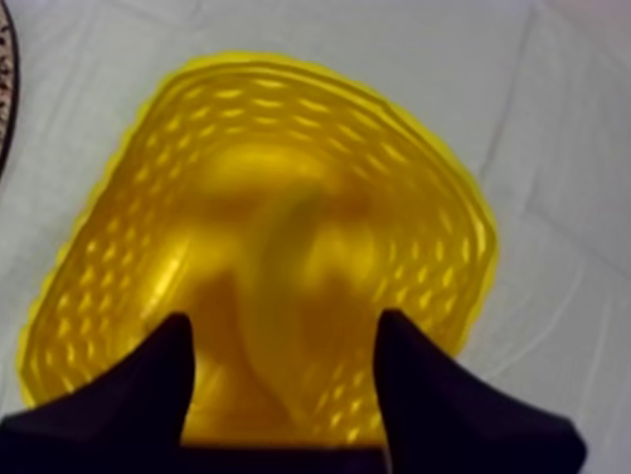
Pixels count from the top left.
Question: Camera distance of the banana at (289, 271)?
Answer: 30.4 centimeters

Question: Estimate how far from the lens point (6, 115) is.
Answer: 26.9 centimeters

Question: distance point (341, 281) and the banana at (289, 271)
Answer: 3.4 centimeters

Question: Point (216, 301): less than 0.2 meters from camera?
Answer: No

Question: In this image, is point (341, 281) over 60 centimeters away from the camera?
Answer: No

